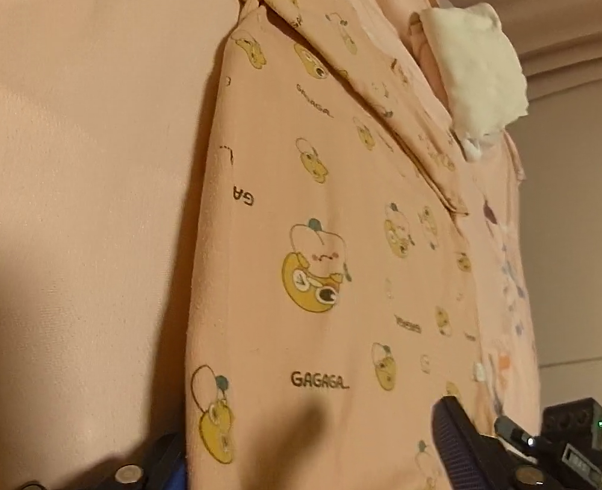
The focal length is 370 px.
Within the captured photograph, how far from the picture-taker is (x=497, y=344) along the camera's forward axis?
42.2 centimetres

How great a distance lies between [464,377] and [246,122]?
26.2 cm

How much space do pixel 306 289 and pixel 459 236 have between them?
0.304 metres

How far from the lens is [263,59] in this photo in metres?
0.180

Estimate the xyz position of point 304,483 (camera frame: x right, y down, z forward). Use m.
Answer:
(0.000, 0.081, 0.109)

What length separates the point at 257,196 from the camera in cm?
14.3

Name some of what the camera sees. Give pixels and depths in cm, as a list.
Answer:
- sleeve [334,50]: 26.6 cm
- bed [32,146]: 8.0 cm

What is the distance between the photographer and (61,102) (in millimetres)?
91

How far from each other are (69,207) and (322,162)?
0.138 m

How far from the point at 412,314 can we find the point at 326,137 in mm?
124

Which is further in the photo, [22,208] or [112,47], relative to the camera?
[112,47]

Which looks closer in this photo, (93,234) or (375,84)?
(93,234)

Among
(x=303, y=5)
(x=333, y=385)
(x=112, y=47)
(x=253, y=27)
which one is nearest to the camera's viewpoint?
(x=112, y=47)

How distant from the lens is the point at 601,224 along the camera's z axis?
1.057 meters

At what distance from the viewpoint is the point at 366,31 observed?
405 mm

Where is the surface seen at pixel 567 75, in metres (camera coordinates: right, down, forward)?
(1.186, -0.861, 1.271)

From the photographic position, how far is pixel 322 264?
16.4cm

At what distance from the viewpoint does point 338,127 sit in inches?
9.06
